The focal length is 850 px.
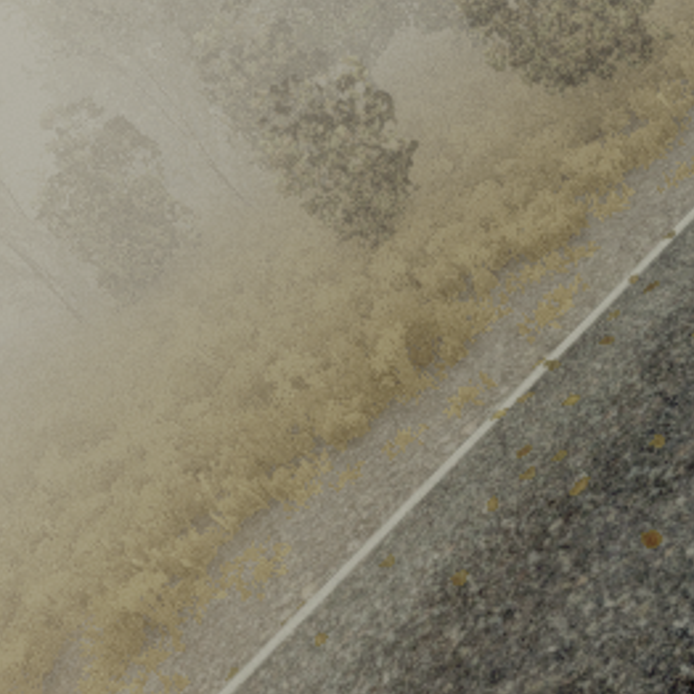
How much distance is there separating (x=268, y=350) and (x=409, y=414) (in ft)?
14.8

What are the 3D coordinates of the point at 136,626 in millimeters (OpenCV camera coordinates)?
(-1937, 2587, 8322)

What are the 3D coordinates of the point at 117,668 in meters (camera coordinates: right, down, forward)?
(-2.05, 2.90, 8.14)

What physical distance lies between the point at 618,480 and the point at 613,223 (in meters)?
4.62

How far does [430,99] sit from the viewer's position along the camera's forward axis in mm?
21730

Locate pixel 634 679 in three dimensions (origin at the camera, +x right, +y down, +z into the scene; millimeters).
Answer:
(1469, 1668, 4315)

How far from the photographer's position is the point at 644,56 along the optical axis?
494 inches

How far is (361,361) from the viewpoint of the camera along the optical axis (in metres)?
9.17

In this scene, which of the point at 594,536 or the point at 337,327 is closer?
the point at 594,536

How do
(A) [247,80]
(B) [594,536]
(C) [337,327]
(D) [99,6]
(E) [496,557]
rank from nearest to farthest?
(B) [594,536] → (E) [496,557] → (C) [337,327] → (A) [247,80] → (D) [99,6]

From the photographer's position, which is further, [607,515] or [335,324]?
[335,324]

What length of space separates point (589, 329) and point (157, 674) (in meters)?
4.82

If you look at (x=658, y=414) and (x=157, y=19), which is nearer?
(x=658, y=414)

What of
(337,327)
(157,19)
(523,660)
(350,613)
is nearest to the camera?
(523,660)

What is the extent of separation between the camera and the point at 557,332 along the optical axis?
8156 millimetres

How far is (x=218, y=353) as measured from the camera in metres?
13.4

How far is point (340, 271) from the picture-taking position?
13.2 m

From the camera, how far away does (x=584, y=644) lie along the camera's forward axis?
469 centimetres

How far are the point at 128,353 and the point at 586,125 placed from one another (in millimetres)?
10731

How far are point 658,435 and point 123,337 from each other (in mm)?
15528

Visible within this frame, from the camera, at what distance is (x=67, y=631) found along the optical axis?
31.6 feet

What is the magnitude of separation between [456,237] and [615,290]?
128 inches

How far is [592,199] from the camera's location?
33.8ft
